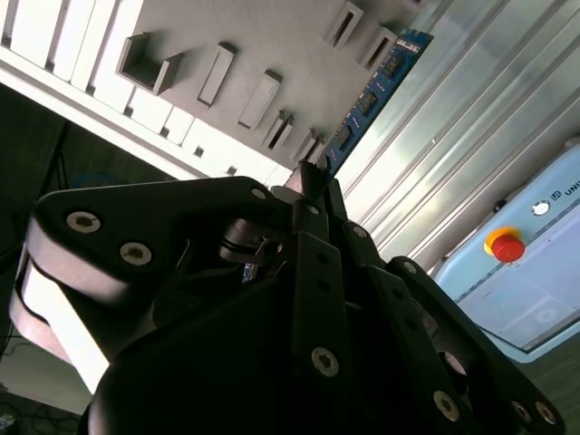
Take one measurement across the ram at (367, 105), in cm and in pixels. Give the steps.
Actual size ≈ 6.2 cm
Endpoints: (329, 160), (420, 31)
Size in the image = √((420 − 329)² + (160 − 31)²) = 158 px
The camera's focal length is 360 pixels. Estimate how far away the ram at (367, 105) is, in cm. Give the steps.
Distance from the camera = focal length × actual size ÷ size in the image = 360 × 6.2 ÷ 158 = 14.1 cm
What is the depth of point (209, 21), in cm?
31.0
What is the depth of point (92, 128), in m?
0.370
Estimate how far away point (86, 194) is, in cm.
8.2
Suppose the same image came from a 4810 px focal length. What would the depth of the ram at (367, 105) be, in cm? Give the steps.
Distance from the camera = focal length × actual size ÷ size in the image = 4810 × 6.2 ÷ 158 = 188.7 cm
